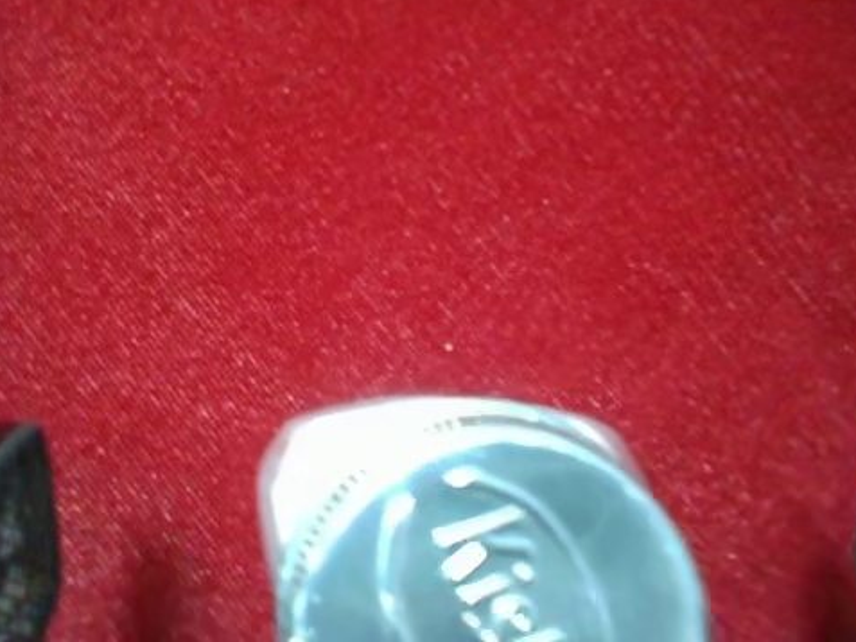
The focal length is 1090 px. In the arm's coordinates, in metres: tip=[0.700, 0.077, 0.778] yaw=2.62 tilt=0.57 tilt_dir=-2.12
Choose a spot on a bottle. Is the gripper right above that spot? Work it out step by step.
Bottle: pixel (469, 524)
Going straight down, the gripper lands at: (450, 486)
Offset right in the picture ≈ -0.001 m
Offset up in the picture ≈ 0.000 m
Picture right, in the arm's axes = (cos(yaw), sin(yaw)) = (cos(2.62), sin(2.62)) = (-0.867, 0.498)
Picture up, in the arm's axes = (-sin(yaw), cos(yaw)) = (-0.498, -0.867)
Move = offset right × picture right + offset up × picture up = -0.001 × (-0.867, 0.498) + 0.000 × (-0.498, -0.867) = (0.001, 0.000) m
New position = tip + move = (0.700, 0.077) + (0.001, 0.000) = (0.701, 0.077) m
Distance to move = √(0.001² + 0.000²) = 0.001 m
Lined up (within 0.02 m)? 0.001 < 0.02, so yes
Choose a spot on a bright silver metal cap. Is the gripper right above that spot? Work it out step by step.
Bright silver metal cap: pixel (514, 571)
Going straight down, the gripper lands at: (450, 486)
Offset right in the picture ≈ 0.002 m
Offset up in the picture ≈ -0.003 m
Picture right, in the arm's axes = (cos(yaw), sin(yaw)) = (cos(2.62), sin(2.62)) = (-0.867, 0.498)
Picture up, in the arm's axes = (-sin(yaw), cos(yaw)) = (-0.498, -0.867)
Move = offset right × picture right + offset up × picture up = 0.002 × (-0.867, 0.498) + (-0.003) × (-0.498, -0.867) = (0.000, 0.004) m
New position = tip + move = (0.700, 0.077) + (0.000, 0.004) = (0.700, 0.081) m
Distance to move = √(0.000² + 0.004²) = 0.004 m
Lined up (within 0.02 m)? 0.004 < 0.02, so yes
